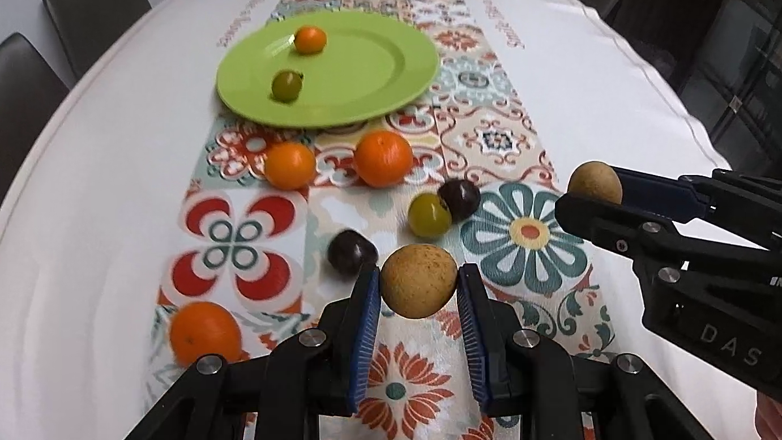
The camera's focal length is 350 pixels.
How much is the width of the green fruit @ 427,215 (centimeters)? About 2.5 centimeters, judging by the image.
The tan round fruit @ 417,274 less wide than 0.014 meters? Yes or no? no
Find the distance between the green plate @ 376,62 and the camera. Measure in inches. 13.3 inches, roughly.
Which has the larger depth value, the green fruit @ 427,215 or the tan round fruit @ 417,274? It's the green fruit.
